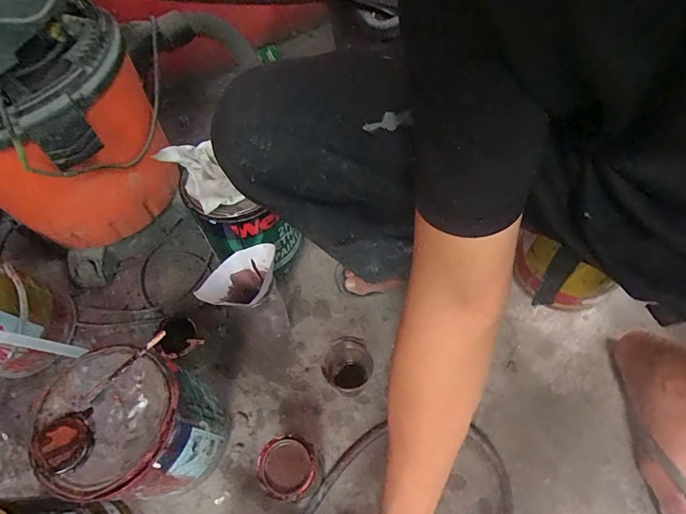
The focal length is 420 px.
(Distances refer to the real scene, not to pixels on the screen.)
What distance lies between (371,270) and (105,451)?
15.98 inches

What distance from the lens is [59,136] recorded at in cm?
52.5

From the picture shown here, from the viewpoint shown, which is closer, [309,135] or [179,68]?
[309,135]

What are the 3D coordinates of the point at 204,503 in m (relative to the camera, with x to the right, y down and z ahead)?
(-0.199, 0.356, 0.595)

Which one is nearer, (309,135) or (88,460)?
(309,135)

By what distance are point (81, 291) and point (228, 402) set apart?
1.270ft

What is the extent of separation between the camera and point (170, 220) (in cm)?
82.7

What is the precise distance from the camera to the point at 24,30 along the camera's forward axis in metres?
0.51

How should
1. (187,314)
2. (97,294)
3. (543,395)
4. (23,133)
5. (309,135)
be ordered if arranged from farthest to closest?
(97,294) > (187,314) > (543,395) > (23,133) > (309,135)

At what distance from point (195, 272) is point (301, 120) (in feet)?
1.75

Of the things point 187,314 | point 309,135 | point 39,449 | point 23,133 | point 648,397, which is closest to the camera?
point 309,135

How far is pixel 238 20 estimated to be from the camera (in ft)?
2.59

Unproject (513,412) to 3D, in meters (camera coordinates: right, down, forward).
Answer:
(0.258, 0.236, 0.633)

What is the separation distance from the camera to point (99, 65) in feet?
1.88

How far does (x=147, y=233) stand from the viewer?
80.3 cm

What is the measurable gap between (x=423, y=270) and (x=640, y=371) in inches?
18.02

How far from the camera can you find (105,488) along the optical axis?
0.43 m

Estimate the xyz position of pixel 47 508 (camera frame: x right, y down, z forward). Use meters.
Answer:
(-0.334, 0.283, 0.464)

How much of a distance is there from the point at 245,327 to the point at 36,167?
1.237ft

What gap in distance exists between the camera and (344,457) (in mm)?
604

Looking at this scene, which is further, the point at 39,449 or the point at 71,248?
the point at 71,248

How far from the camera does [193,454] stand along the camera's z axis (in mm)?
518

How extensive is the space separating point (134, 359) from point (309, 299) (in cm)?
31.6
